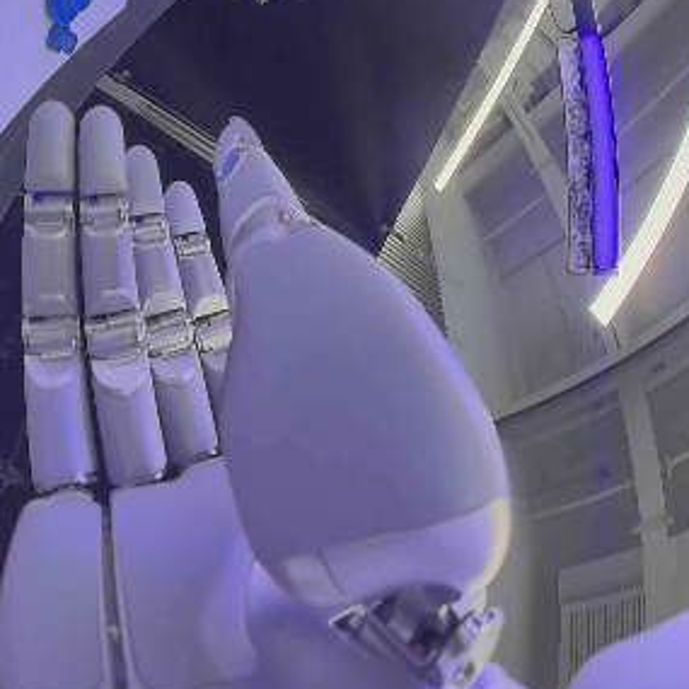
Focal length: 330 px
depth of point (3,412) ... 17.7 in.
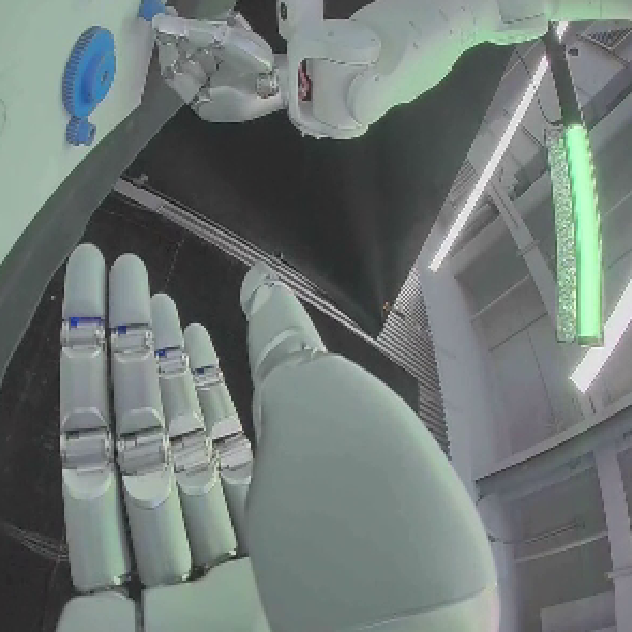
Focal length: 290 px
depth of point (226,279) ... 35.8 in.
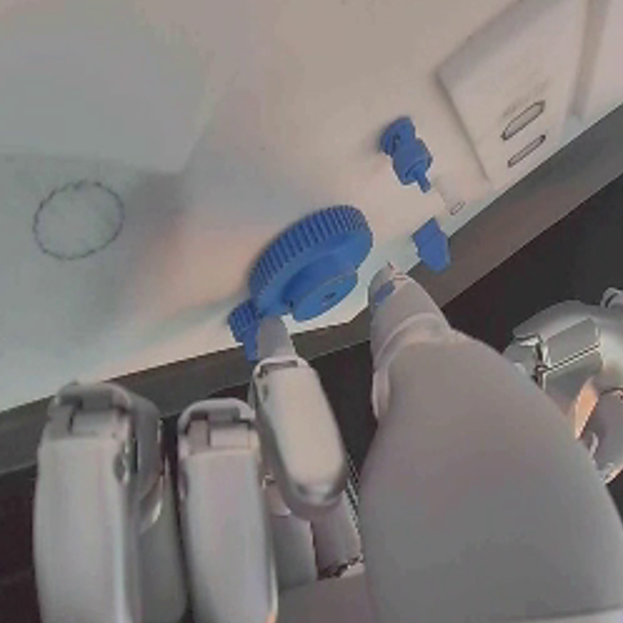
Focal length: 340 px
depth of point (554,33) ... 3.6 in.
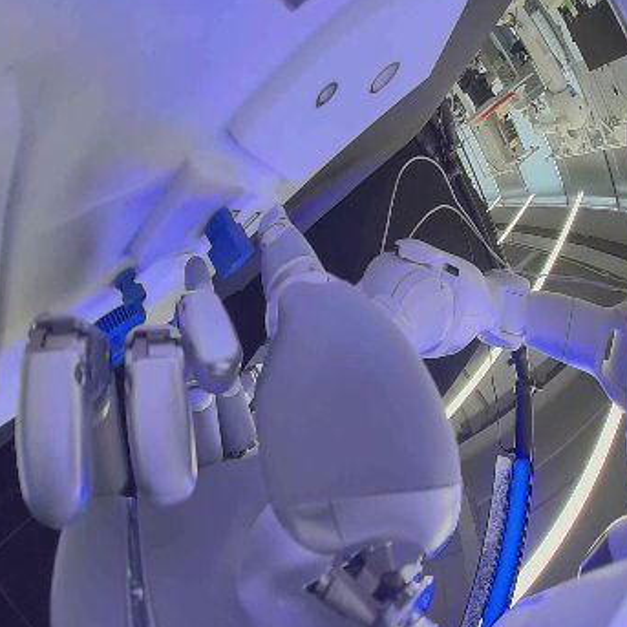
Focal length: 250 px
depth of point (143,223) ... 3.6 in.
